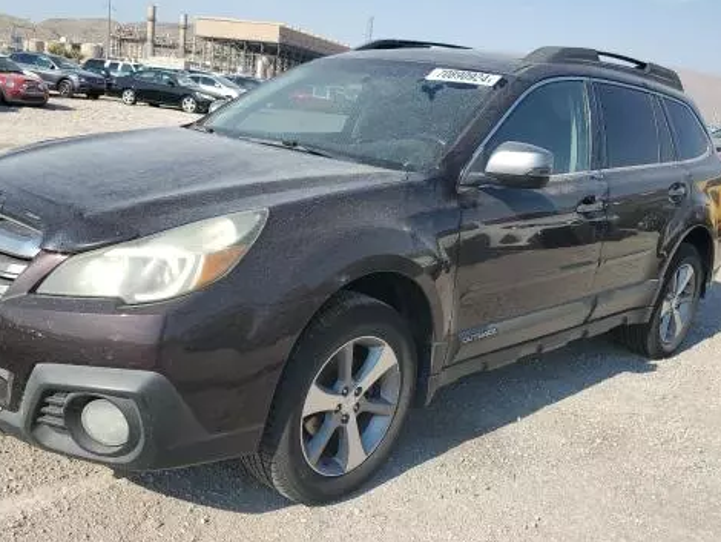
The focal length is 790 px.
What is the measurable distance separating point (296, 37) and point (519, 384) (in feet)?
252

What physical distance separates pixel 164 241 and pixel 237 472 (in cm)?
118

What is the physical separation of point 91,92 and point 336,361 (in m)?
29.3

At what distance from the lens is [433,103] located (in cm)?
374

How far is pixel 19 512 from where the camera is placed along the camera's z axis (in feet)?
9.18

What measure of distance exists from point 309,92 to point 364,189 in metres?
1.39

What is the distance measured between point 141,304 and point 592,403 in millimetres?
2919

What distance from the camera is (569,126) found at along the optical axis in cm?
413

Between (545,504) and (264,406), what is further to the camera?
(545,504)

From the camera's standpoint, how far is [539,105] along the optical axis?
389cm

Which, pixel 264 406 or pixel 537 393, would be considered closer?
pixel 264 406

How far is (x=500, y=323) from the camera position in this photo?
12.1 feet

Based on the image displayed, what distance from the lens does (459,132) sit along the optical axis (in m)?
3.51

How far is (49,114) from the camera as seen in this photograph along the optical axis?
2098cm

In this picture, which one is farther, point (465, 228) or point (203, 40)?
point (203, 40)

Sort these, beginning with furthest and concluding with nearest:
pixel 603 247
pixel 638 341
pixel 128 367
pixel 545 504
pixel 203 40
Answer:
1. pixel 203 40
2. pixel 638 341
3. pixel 603 247
4. pixel 545 504
5. pixel 128 367

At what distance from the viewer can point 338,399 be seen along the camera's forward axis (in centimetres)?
301

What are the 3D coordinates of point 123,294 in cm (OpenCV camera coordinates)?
(-74, 7, 247)

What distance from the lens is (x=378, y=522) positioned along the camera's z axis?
3.03 metres

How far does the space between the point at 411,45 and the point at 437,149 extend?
5.02ft

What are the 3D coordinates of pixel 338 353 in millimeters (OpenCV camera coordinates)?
(-84, 310, 2961)

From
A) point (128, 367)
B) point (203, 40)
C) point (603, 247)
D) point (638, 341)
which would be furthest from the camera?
point (203, 40)

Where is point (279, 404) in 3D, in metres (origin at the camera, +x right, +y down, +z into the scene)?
(-0.28, 0.47, 2.77)
